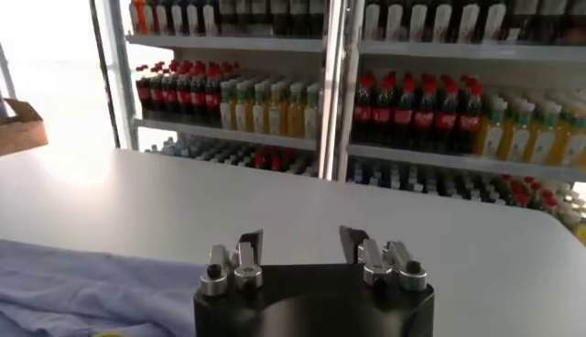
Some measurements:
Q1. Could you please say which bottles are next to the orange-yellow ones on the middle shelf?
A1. Dark bottles with red caps and labels

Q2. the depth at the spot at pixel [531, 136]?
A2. The camera is 94.0 centimetres from the spot at pixel [531, 136].

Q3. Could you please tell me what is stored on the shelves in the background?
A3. Rows of bottled drinks

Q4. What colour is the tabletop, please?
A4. The tabletop is white.

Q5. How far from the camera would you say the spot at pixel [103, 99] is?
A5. 211.4 centimetres.

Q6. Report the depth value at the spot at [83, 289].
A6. 33.2 centimetres, roughly.

